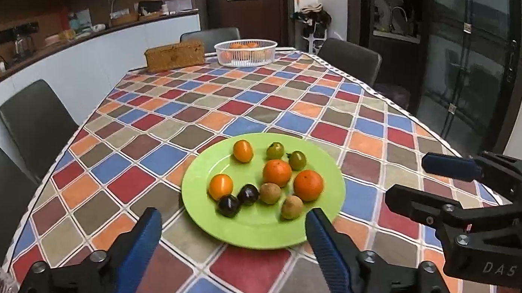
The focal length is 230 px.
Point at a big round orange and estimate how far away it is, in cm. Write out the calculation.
Location: (307, 185)
Edges: (296, 175), (320, 195)
Size in the image = √((320 − 296)² + (195 − 175)²) = 31 px
True size ≈ 3.9 cm
Depth = focal length × true size ÷ size in the image = 230 × 3.9 ÷ 31 = 28.9 cm
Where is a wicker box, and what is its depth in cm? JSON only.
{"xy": [189, 53], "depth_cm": 89.5}
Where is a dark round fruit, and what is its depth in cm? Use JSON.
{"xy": [249, 194], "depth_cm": 27.7}
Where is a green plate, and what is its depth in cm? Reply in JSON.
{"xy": [257, 227], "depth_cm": 25.0}
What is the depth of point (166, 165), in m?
0.376
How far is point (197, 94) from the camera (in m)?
0.634
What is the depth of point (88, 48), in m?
1.381
